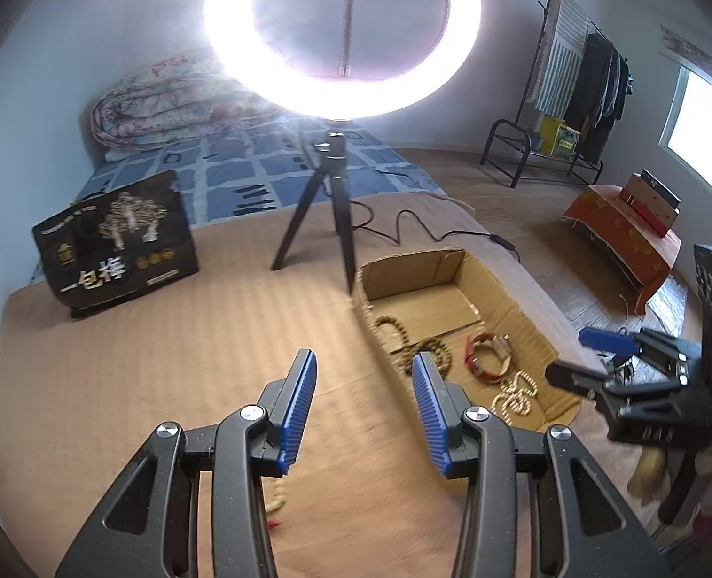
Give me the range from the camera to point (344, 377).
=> The depth of point (344, 377) is 0.296 m.
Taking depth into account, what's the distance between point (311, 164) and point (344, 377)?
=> As the crow flies, point (311, 164) to point (344, 377) is 0.559 m.
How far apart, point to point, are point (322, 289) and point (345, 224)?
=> The real-world distance between point (322, 289) and point (345, 224) is approximately 0.092 m.
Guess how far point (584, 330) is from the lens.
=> Point (584, 330) lies at roughly 0.189 m from the camera.
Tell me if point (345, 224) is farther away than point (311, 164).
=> no
